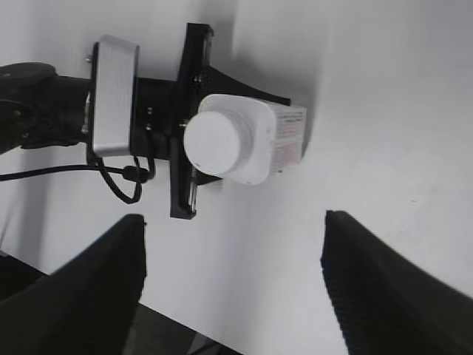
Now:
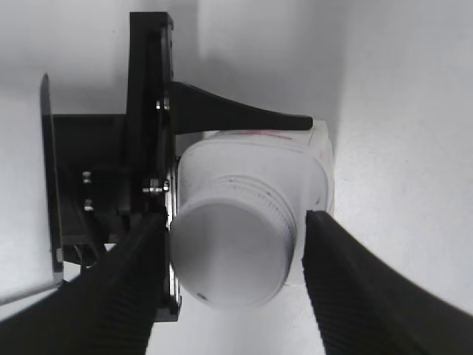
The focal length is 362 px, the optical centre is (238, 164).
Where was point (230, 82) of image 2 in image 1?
[248, 74]
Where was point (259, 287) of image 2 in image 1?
[223, 160]
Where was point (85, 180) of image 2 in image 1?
[148, 112]
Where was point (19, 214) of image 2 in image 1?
[117, 106]
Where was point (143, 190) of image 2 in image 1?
[179, 125]
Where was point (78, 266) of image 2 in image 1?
[135, 191]
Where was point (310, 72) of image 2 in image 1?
[299, 71]
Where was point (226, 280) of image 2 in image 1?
[208, 156]
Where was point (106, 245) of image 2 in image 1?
[155, 159]
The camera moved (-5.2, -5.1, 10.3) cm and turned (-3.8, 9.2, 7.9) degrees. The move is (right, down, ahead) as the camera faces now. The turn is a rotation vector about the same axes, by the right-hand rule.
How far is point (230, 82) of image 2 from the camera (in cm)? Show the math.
Same point in image 1: (248, 74)
Lens distortion: small
With the camera's turn undone = (248, 74) rotated by (3.8, -9.2, -7.9) degrees = (175, 50)
Shift in x = 175 - 230 = -55 px
Pixels from centre = 175 - 238 = -63 px
Depth = (focal length * move right - pixels from centre * move ahead) / shift = (362 * (-5.2) - (-63) * 10.3) / (-55) = (-1882.4 - (-648.9)) / (-55) = -1233.5 / (-55) = 22.4 cm
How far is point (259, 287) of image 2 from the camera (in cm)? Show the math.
Same point in image 1: (223, 160)
Lens distortion: small
With the camera's turn undone = (223, 160) rotated by (3.8, -9.2, -7.9) degrees = (162, 142)
Shift in y = 142 - 287 = -145 px
Pixels from centre = 142 - 164 = -22 px
Depth = (focal length * move down - pixels from centre * move ahead) / shift = (362 * (-5.1) - (-22) * 10.3) / (-145) = (-1846.2 - (-226.6)) / (-145) = -1619.6 / (-145) = 11.2 cm
